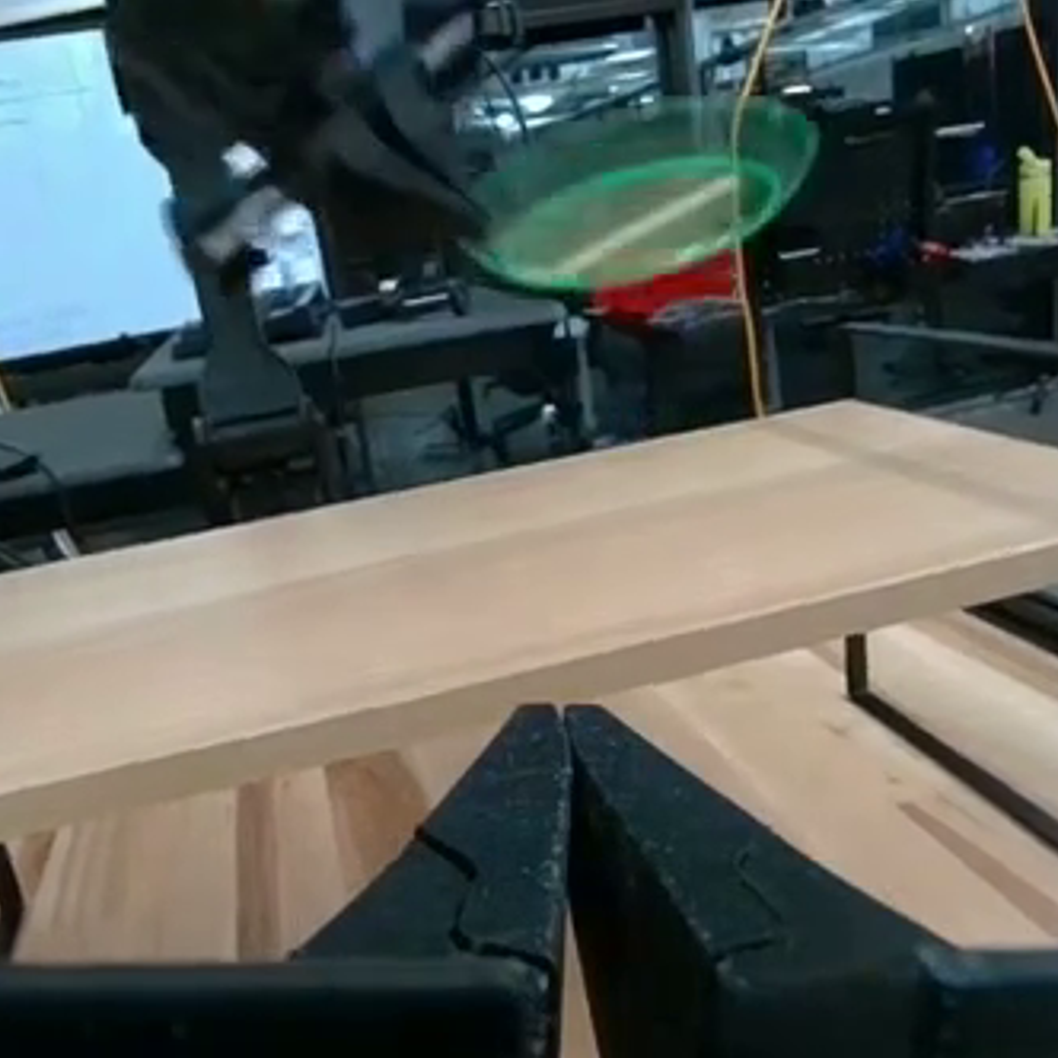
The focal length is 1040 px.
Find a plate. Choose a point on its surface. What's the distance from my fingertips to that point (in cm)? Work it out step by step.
Where the fingertips would meet: at (569, 745), depth: about 10.9 cm
Plate: at (658, 189), depth: about 40.5 cm
Ahead = object depth - fingertip depth = 40.5 - 10.9 = 29.6 cm
Right of the fingertips: about 6.4 cm
Down from the fingertips: about -16.8 cm
Distance = sqrt(ahead^2 + right^2 + down^2) = sqrt(29.6^2 + 6.4^2 + (-16.8)^2) = 34.6 cm
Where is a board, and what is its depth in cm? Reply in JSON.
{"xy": [450, 600], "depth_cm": 29.6}
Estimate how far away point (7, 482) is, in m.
1.00
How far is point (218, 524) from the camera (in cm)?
75.2
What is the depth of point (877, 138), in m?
2.14
